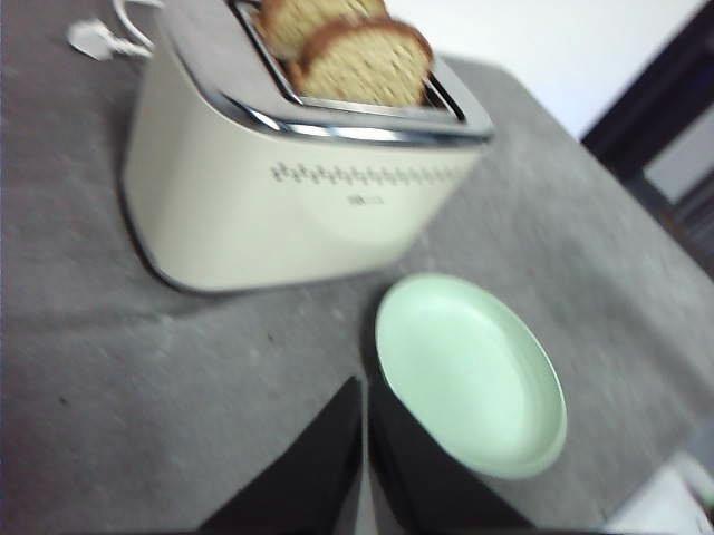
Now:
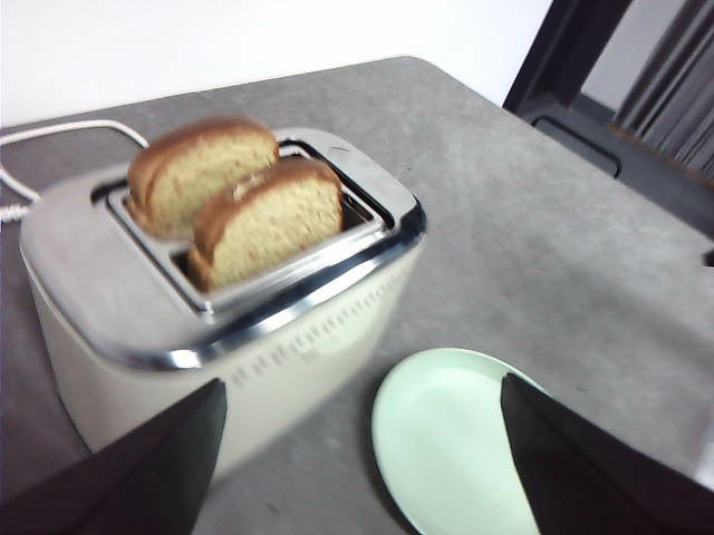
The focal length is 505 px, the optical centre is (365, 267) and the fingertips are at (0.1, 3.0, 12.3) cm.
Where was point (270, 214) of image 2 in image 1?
[368, 55]
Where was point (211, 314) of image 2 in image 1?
[297, 105]
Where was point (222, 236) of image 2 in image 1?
[323, 51]
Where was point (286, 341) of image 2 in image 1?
[345, 165]
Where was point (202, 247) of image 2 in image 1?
[304, 59]
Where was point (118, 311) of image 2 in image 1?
[227, 67]
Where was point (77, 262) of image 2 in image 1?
[204, 27]
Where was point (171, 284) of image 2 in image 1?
[271, 74]
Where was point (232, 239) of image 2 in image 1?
[330, 60]
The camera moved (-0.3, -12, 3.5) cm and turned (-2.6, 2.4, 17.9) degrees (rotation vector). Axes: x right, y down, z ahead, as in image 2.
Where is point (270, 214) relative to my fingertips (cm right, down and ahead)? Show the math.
In image 1: (368, 55)
Lens distortion: small
With the camera's turn undone = (368, 55) rotated by (2.6, -2.4, -17.9) degrees = (277, 40)
Disparity in y = 40 − 214 = -174 px
Pixels from centre = 40 − 267 = -227 px
Depth = (focal length × move down − pixels from centre × move ahead) ÷ disparity = (505 × (-12) − (-227) × 3.5) ÷ (-174) = (-6060 − (-794.5)) ÷ (-174) = -5265.5 ÷ (-174) = 30.3 cm
Right of the camera = (x − centre x) × depth ÷ focal length = (270 − 365) × 30.3 ÷ 505 = -5.7 cm
Down from the camera = (y − centre y) × depth ÷ focal length = (214 − 267) × 30.3 ÷ 505 = -3.2 cm
Offset = (right, down, depth) − fingertips = (-5.7, -3.2, 30.3) − (0.1, 3.0, 12.3) = (-5.8, -6.2, 18.0) cm
Would closing now pinch that exact spot? no
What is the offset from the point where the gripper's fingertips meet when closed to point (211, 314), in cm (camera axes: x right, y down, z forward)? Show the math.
In image 1: (297, 105)
Lens distortion: small
With the camera's turn undone = (297, 105) rotated by (2.6, -2.4, -17.9) degrees = (223, 111)
Disparity in y = 111 − 314 = -203 px
Pixels from centre = 111 − 267 = -156 px
Depth = (focal length × move down − pixels from centre × move ahead) ÷ disparity = (505 × (-12) − (-156) × 3.5) ÷ (-203) = (-6060 − (-546)) ÷ (-203) = -5514 ÷ (-203) = 27.2 cm
Right of the camera = (x − centre x) × depth ÷ focal length = (211 − 365) × 27.2 ÷ 505 = -8.3 cm
Down from the camera = (y − centre y) × depth ÷ focal length = (314 − 267) × 27.2 ÷ 505 = 2.5 cm
Offset = (right, down, depth) − fingertips = (-8.3, 2.5, 27.2) − (0.1, 3.0, 12.3) = (-8.4, -0.5, 14.9) cm
Would closing now pinch that exact spot? no
